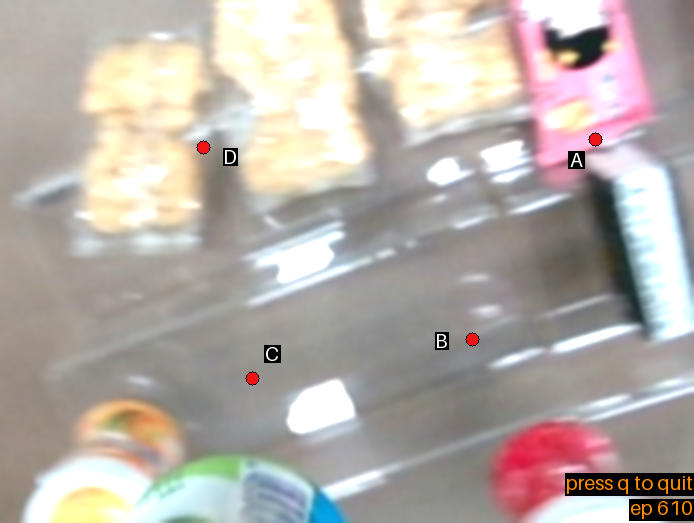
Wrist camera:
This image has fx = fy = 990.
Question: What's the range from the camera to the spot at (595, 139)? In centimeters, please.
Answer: 48.4 centimetres

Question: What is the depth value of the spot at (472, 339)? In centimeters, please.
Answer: 56.3 centimetres

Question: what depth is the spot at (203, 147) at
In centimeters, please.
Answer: 50.4 centimetres

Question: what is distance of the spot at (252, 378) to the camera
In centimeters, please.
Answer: 56.5 centimetres

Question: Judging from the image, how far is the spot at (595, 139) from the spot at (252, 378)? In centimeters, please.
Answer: 22.9 centimetres

